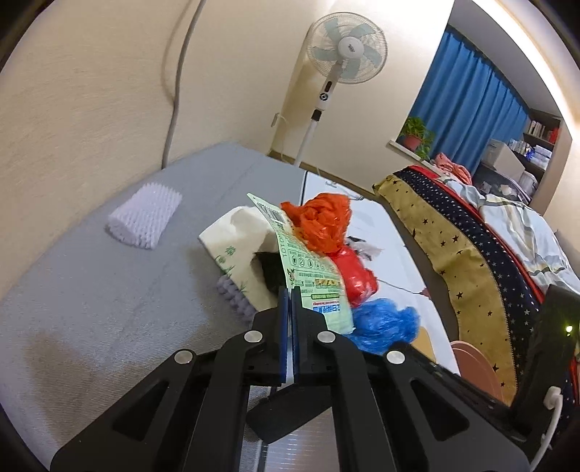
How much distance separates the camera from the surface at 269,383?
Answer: ~2.6 in
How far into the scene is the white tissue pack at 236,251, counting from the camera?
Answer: ~8.3 in
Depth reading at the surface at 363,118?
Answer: ~50.2 in
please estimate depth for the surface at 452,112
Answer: ~61.7 in
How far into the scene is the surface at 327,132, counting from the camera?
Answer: ~53.3 in
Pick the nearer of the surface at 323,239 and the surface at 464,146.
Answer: The surface at 323,239
